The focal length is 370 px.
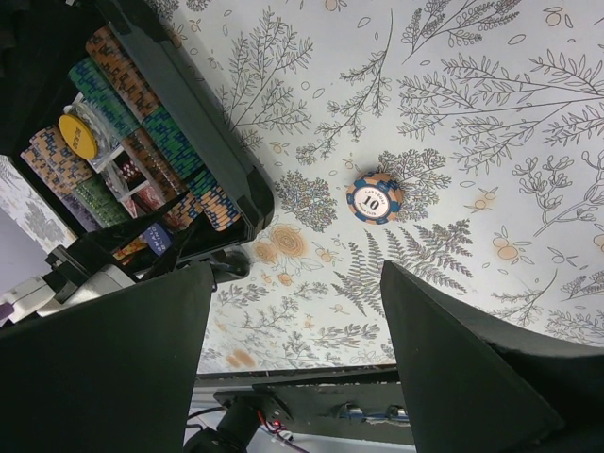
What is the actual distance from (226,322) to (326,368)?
15.9 cm

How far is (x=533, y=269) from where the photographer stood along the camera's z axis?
26.1 centimetres

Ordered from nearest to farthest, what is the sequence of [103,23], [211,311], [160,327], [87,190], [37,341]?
[37,341]
[160,327]
[103,23]
[87,190]
[211,311]

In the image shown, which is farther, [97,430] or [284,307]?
[284,307]

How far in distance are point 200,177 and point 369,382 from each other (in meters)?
0.313

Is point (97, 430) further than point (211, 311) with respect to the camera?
No

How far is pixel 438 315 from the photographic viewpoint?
9.0 centimetres

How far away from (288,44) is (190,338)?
212mm

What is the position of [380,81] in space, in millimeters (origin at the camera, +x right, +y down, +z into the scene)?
(52, -94, 238)

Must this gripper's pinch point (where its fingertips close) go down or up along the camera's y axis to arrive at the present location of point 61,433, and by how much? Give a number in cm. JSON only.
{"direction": "down", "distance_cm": 1.6}

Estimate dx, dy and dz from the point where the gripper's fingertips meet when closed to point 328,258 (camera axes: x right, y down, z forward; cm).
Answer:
(2.9, 1.2, 20.7)

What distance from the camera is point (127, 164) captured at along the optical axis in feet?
1.259

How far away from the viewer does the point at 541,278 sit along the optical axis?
0.860 ft

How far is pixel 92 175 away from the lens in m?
0.427

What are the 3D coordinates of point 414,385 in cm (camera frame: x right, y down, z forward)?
(3.3, 4.6, 10.7)

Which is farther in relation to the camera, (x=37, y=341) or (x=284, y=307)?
(x=284, y=307)

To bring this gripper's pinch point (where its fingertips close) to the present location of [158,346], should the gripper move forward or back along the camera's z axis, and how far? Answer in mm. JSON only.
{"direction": "back", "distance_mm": 56}

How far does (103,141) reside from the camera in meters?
0.370

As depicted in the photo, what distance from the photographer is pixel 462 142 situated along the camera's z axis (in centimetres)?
23.5

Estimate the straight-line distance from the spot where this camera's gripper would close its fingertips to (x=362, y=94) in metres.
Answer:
0.153

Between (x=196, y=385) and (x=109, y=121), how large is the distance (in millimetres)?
607

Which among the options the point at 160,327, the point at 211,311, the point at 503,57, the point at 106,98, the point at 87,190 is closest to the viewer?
the point at 160,327

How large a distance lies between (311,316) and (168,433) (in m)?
0.332

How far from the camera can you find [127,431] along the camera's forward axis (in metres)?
0.079

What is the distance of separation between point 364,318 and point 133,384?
32.5 centimetres

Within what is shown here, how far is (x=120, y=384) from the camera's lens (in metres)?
0.074

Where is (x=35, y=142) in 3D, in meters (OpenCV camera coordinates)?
(-0.295, -0.094, 0.407)
